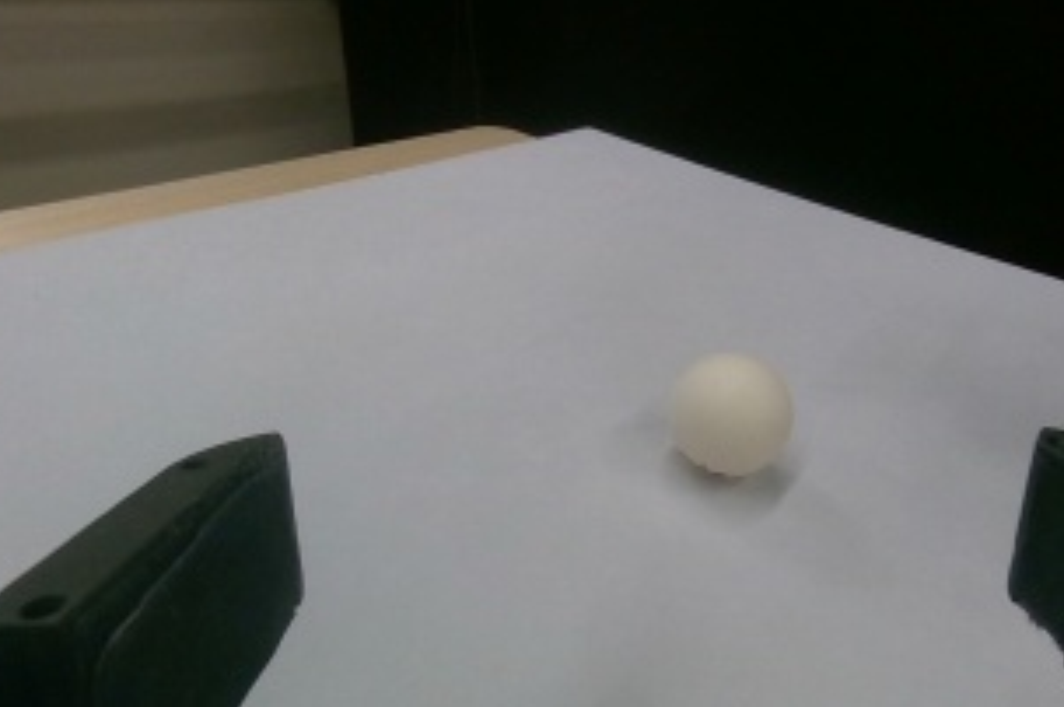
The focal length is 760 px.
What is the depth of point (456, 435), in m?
0.26
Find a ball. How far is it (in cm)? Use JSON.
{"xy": [733, 414], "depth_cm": 23.1}
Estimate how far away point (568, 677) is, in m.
0.18
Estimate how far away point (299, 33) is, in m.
1.53
